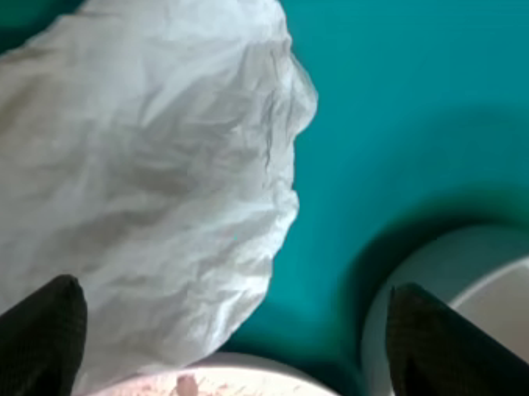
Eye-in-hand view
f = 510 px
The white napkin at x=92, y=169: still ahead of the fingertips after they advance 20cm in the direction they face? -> no
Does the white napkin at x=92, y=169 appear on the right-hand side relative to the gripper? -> no
